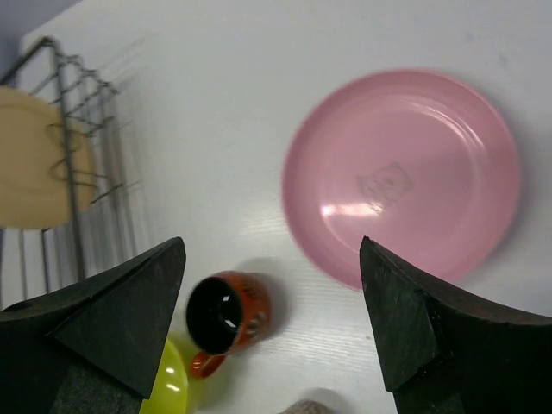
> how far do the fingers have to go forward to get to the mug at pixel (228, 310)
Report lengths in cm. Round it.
6 cm ahead.
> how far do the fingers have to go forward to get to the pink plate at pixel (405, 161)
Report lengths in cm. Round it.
15 cm ahead.
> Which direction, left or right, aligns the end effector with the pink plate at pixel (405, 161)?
Right, that's it.
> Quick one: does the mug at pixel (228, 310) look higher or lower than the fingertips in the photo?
The mug at pixel (228, 310) is lower in the photo.
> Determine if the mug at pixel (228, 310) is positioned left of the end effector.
Yep.
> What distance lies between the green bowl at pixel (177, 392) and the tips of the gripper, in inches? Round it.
13 in away.
